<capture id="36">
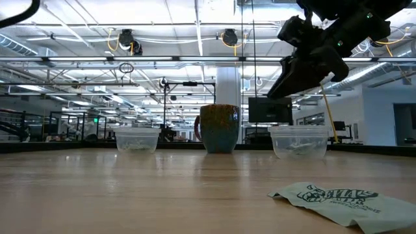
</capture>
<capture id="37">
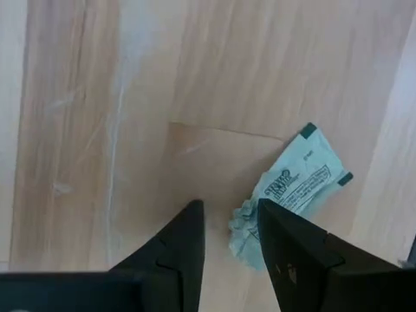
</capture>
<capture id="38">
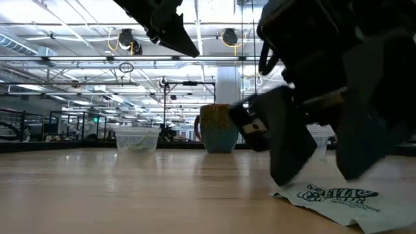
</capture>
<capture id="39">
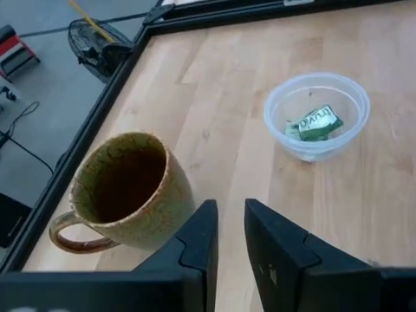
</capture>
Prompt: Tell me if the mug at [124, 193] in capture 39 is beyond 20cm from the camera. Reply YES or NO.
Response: YES

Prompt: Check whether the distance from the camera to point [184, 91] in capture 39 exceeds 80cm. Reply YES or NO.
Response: NO

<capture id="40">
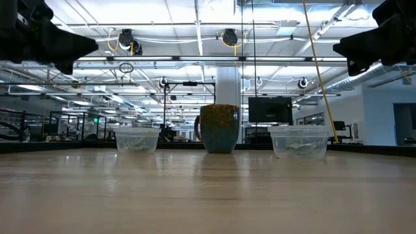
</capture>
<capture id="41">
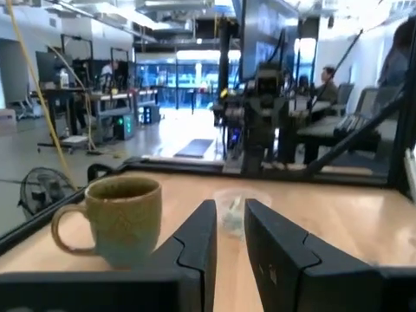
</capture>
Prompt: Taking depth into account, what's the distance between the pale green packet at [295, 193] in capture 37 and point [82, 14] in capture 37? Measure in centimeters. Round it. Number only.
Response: 9

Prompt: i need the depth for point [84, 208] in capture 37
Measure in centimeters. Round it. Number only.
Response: 9

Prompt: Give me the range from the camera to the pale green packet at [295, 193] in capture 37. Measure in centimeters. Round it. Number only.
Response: 10

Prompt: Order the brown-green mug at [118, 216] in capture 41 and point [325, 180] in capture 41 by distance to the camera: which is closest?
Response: brown-green mug at [118, 216] in capture 41

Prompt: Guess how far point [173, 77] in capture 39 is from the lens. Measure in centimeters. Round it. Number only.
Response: 49

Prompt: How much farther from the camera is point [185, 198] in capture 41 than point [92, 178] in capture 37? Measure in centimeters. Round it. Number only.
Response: 55

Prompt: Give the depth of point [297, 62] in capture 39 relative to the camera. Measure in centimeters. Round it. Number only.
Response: 42

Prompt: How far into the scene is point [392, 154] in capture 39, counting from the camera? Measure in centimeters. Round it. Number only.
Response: 30

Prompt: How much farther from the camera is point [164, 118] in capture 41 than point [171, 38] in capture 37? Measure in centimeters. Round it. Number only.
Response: 518

